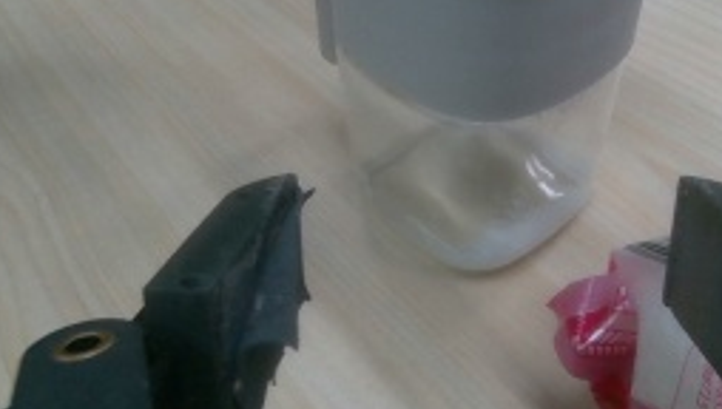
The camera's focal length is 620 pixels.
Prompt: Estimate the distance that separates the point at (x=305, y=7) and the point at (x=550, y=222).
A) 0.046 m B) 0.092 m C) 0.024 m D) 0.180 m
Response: D) 0.180 m

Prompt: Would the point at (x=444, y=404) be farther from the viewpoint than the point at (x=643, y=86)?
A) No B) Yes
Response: A) No

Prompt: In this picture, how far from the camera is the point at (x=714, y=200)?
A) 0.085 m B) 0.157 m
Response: A) 0.085 m

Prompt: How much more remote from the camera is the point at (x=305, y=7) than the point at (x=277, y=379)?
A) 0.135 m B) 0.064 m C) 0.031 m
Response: A) 0.135 m

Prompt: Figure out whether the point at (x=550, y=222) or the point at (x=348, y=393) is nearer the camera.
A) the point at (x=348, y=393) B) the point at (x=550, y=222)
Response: A) the point at (x=348, y=393)

